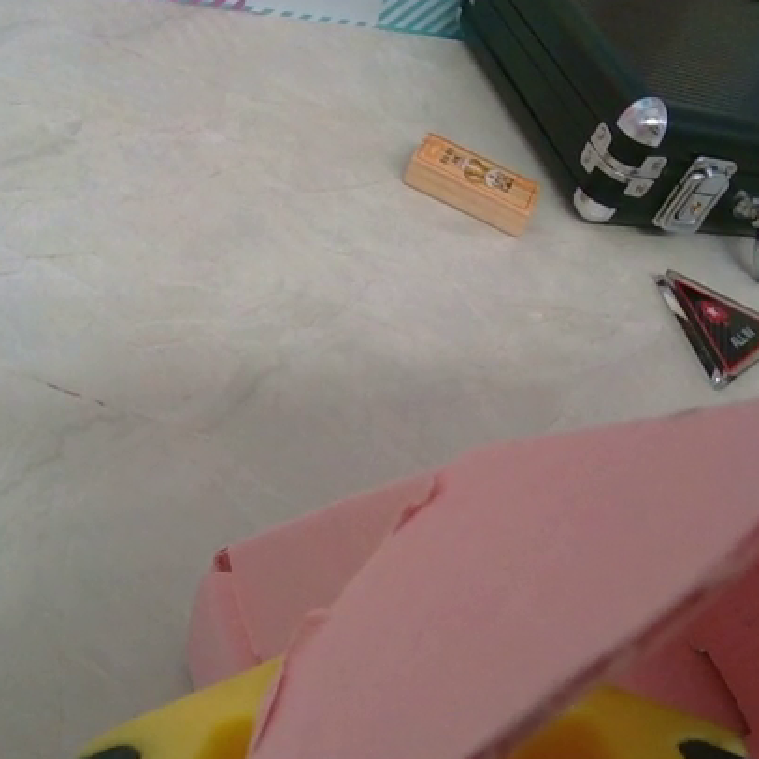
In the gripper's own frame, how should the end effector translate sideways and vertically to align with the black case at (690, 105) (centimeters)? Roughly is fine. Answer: 13 cm right and 4 cm up.
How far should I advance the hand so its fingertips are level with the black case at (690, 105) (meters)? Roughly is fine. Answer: 0.29 m.
